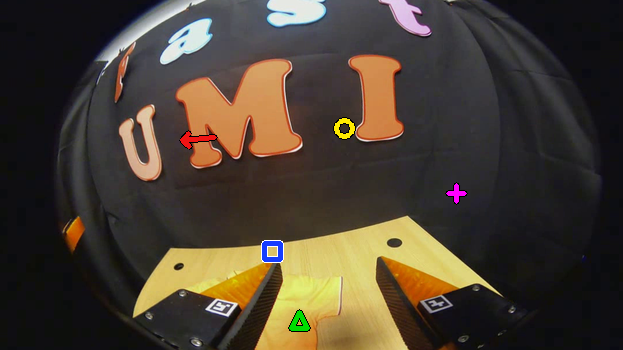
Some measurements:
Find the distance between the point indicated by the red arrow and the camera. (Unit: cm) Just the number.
48.1

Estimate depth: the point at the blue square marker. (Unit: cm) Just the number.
62.3

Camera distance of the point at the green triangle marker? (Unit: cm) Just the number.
30.5

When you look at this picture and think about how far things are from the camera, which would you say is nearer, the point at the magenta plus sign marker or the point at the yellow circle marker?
point at the yellow circle marker

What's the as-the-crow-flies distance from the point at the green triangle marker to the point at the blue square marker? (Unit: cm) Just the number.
34.4

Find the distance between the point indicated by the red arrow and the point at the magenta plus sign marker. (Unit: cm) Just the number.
104.7

